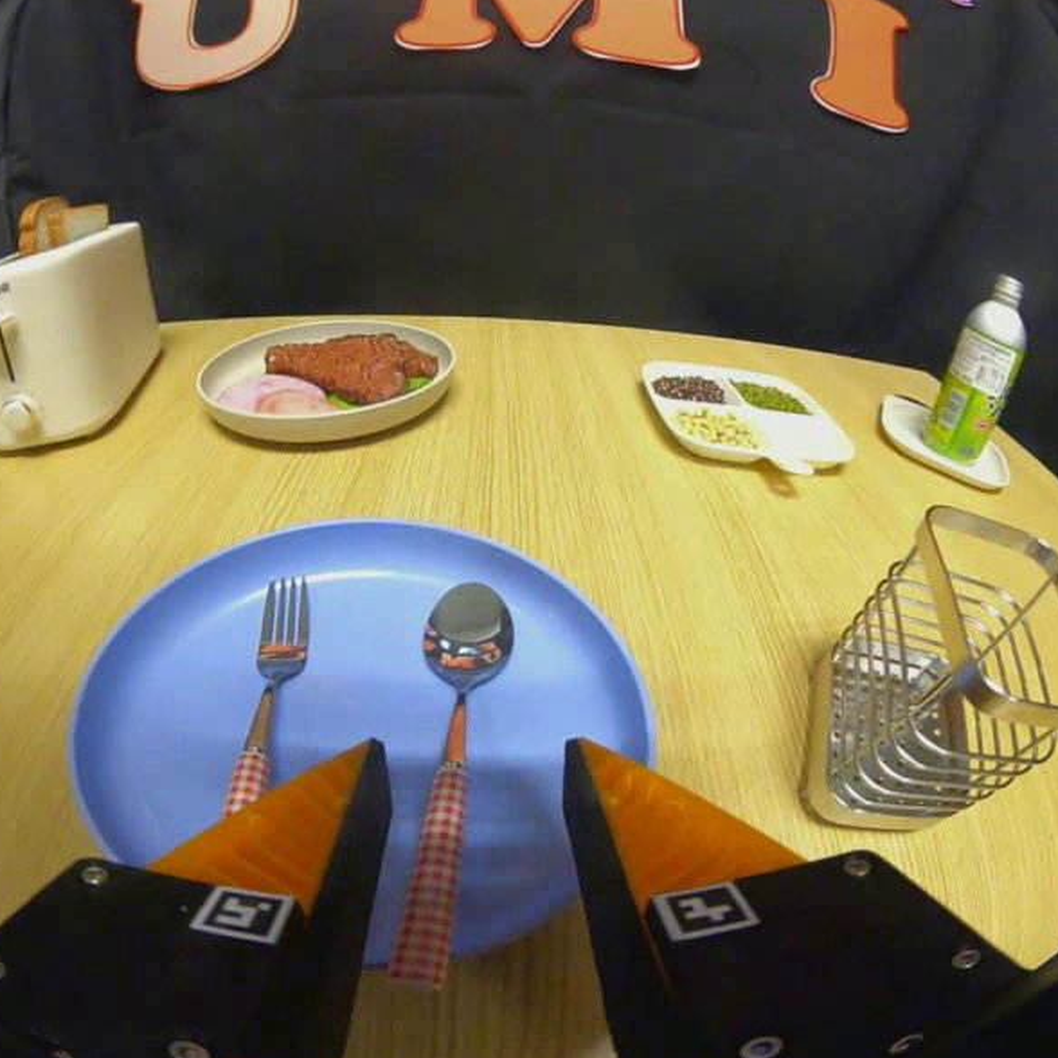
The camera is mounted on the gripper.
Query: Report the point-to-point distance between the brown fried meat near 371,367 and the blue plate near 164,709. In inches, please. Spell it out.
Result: twelve inches
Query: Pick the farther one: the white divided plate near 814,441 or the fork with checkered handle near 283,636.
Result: the white divided plate
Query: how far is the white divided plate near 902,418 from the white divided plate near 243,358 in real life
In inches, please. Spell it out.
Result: twenty-three inches
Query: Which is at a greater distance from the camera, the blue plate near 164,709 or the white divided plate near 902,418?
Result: the white divided plate
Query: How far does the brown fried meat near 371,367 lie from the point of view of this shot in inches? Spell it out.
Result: sixteen inches
